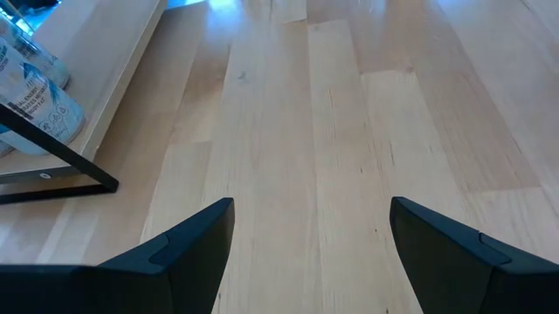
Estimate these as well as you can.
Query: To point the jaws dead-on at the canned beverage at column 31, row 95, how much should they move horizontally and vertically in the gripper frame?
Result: Left 18.9 centimeters and up 3.1 centimeters.
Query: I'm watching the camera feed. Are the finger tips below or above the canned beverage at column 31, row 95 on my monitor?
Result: Below.
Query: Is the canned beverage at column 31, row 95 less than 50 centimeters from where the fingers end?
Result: Yes.
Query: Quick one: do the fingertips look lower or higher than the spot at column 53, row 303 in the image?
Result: Higher.
